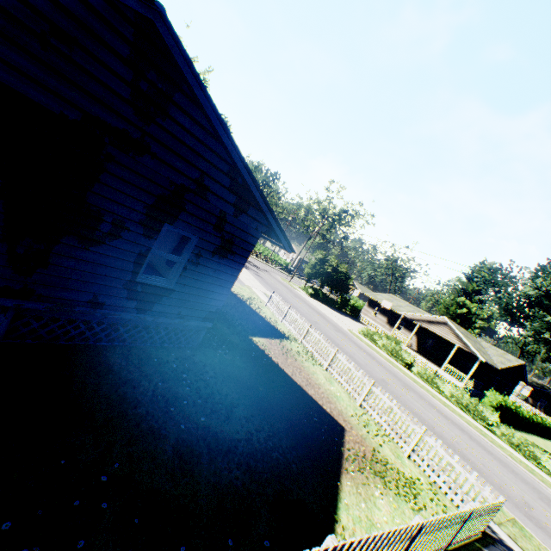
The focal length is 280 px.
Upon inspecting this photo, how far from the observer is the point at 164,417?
584cm

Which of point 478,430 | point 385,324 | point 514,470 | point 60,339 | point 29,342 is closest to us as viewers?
point 29,342

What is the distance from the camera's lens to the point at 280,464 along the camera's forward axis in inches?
248

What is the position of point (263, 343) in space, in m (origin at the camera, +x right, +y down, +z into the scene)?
(-0.54, 3.20, 12.88)

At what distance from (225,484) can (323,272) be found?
37523mm

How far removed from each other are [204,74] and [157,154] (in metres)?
46.2

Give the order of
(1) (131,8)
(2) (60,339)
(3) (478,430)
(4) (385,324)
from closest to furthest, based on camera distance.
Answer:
(1) (131,8), (2) (60,339), (3) (478,430), (4) (385,324)

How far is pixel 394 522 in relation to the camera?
6574 millimetres

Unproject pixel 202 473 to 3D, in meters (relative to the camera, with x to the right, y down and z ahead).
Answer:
(-1.35, 3.68, 5.11)

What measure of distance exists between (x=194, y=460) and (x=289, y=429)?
3.31 meters

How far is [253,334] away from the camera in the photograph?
44.1ft

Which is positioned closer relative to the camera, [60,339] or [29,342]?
[29,342]

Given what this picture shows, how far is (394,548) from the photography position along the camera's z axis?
190 inches

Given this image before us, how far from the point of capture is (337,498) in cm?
632

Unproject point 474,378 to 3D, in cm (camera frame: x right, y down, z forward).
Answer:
(2390, 1234, 3303)

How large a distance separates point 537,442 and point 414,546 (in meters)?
34.1

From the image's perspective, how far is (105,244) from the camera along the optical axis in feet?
19.3

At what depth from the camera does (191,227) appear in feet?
23.2

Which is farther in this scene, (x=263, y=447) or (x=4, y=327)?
(x=263, y=447)

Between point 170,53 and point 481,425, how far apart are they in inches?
1104

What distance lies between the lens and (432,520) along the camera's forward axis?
5.25 meters

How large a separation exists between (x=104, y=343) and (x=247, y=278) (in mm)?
20138

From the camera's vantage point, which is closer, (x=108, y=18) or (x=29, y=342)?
(x=108, y=18)
